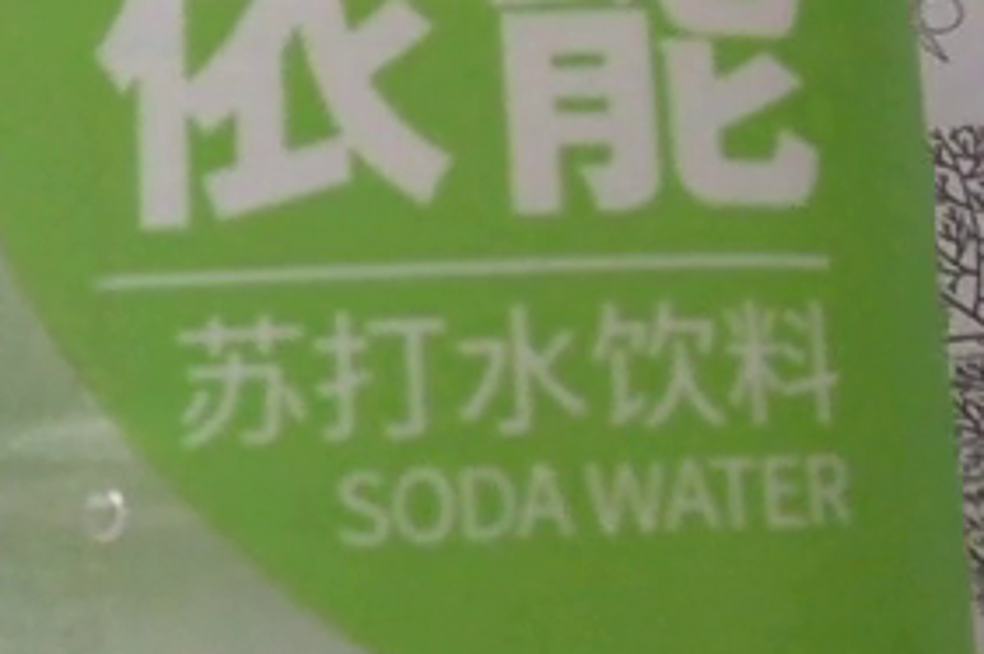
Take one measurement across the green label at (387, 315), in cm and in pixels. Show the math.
Physical span ≈ 3.5 cm
Edges: (58, 345), (934, 266)
Span in pixels = √((934 − 58)² + (345 − 266)²) = 880 px
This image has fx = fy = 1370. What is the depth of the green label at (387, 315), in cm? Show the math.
Distance = focal length × physical span ÷ span in pixels = 1370 × 3.5 ÷ 880 = 5.4 cm
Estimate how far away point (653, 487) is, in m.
0.05
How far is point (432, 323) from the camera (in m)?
0.05
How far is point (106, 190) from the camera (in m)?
0.05
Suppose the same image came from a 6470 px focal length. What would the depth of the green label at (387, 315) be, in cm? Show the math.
Distance = focal length × physical span ÷ span in pixels = 6470 × 3.5 ÷ 880 = 25.7 cm
